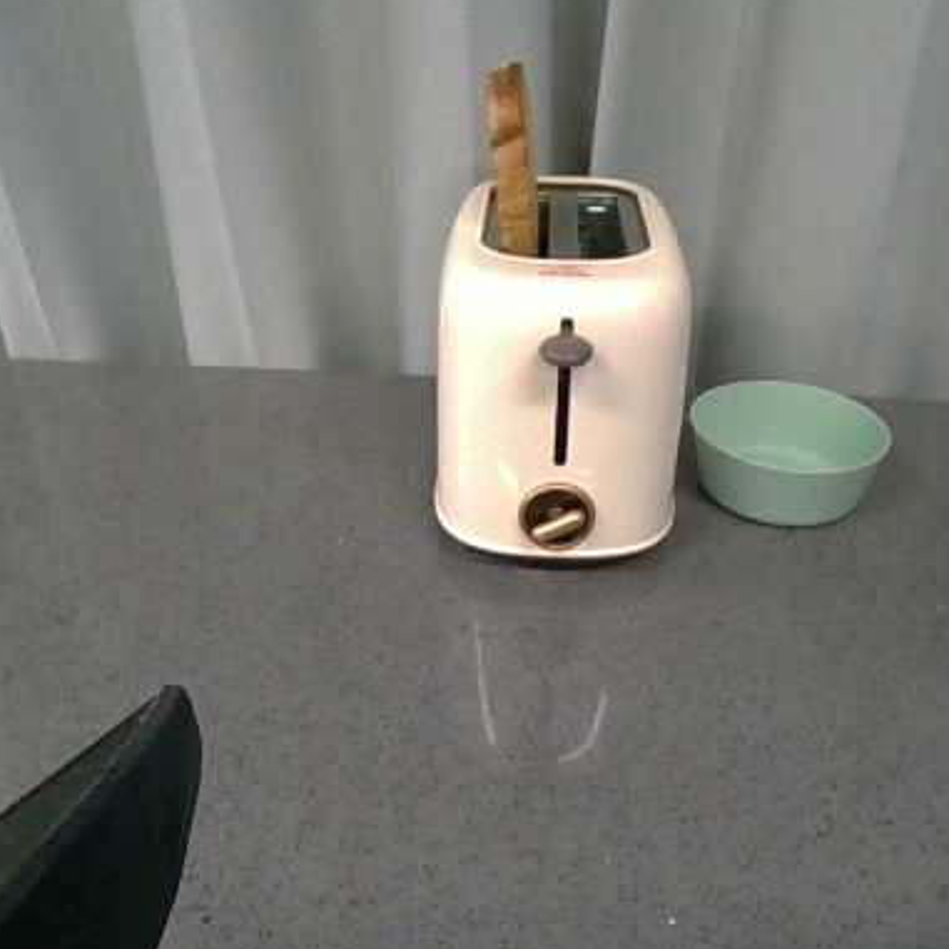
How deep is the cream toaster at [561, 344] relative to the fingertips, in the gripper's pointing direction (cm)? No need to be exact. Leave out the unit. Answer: 36
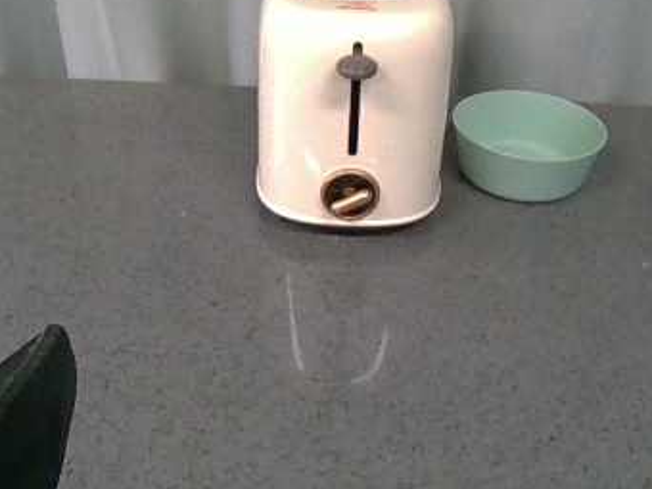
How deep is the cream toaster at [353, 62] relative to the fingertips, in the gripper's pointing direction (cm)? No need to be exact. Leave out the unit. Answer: 36
